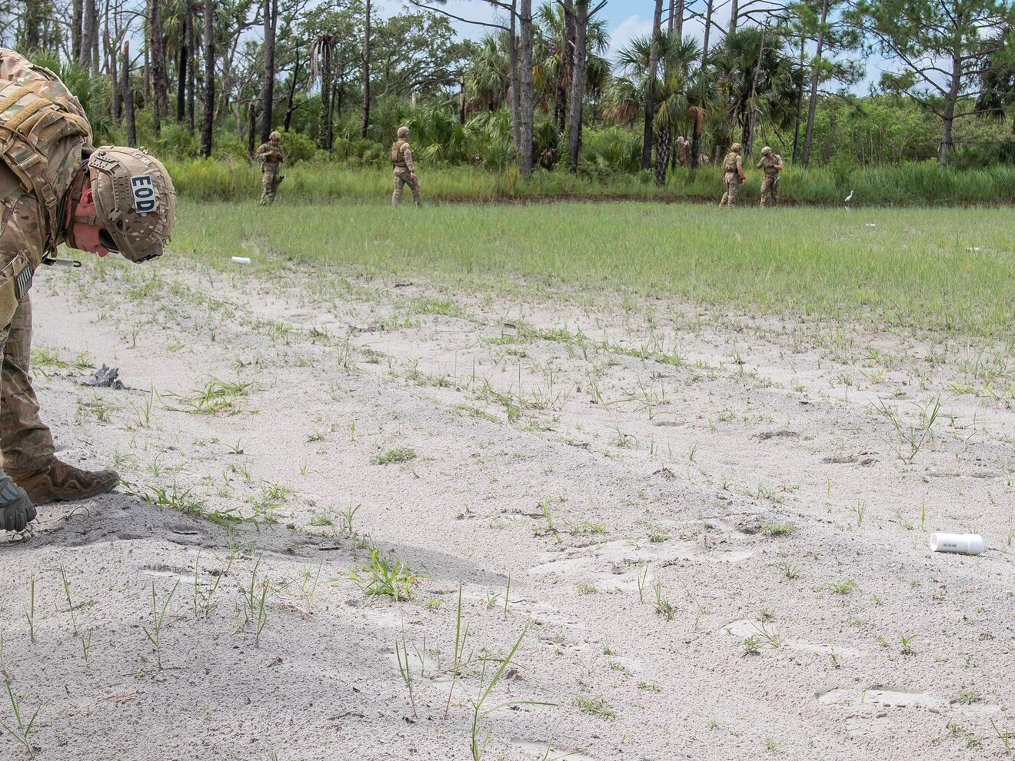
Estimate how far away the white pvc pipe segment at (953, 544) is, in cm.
448.8
